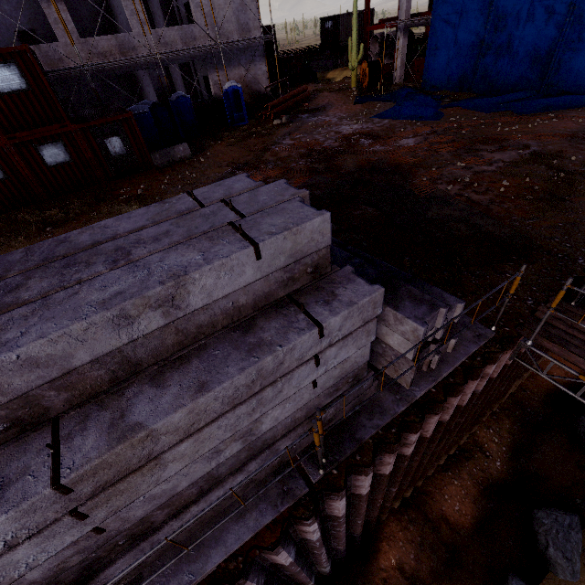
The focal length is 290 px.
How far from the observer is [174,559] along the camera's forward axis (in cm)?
278

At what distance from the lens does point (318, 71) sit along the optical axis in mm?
36219

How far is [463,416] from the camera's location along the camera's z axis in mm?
6441

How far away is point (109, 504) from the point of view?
2426mm

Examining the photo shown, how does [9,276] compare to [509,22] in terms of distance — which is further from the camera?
[509,22]

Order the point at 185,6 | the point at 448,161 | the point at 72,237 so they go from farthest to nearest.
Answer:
the point at 185,6, the point at 448,161, the point at 72,237

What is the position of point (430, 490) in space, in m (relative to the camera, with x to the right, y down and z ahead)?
(4.17, 5.99, 8.86)

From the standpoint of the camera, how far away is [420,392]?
14.9 ft

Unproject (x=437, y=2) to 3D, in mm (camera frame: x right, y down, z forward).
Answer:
(9125, -18278, 18422)

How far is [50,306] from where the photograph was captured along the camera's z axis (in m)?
2.35

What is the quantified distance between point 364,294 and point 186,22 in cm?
2741

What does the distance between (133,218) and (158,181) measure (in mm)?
11832

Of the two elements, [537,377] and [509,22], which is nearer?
[537,377]

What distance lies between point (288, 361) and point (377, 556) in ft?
28.7

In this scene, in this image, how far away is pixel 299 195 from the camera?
3.37 metres

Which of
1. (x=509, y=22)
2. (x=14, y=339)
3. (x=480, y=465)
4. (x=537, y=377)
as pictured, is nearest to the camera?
(x=14, y=339)

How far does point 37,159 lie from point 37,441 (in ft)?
48.4

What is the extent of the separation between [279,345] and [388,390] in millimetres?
2704

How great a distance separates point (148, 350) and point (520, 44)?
78.5 ft

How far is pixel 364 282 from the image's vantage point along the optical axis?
3246 mm

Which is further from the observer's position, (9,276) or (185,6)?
(185,6)

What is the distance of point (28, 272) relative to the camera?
279cm

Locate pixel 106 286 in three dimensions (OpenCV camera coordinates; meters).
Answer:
(-1.57, -0.05, 2.47)
